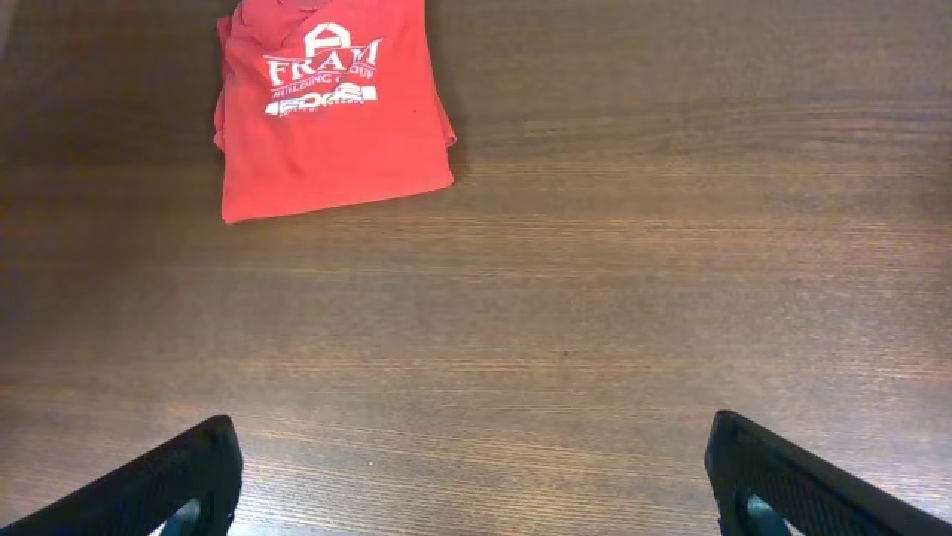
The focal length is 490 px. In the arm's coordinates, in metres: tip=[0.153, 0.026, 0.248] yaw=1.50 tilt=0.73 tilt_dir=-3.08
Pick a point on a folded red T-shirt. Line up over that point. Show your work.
Folded red T-shirt: at (330, 110)
Spot straight below the gripper: (517, 412)
Error right in the picture ≈ -0.143 m
Error up in the picture ≈ 0.228 m
Picture right, in the arm's axes = (cos(yaw), sin(yaw)) = (cos(1.50), sin(1.50)) = (0.071, 0.997)
Picture up, in the arm's axes = (-sin(yaw), cos(yaw)) = (-0.997, 0.071)
Move = error right * picture right + error up * picture up = -0.143 * (0.071, 0.997) + 0.228 * (-0.997, 0.071) = (-0.237, -0.126) m
New position = tip + move = (0.153, 0.026) + (-0.237, -0.126) = (-0.084, -0.100) m
Length of the move = sqrt((-0.237)^2 + (-0.126)^2) = 0.268 m
Lined up already (within 0.02 m)? 0.268 >= 0.02, so no
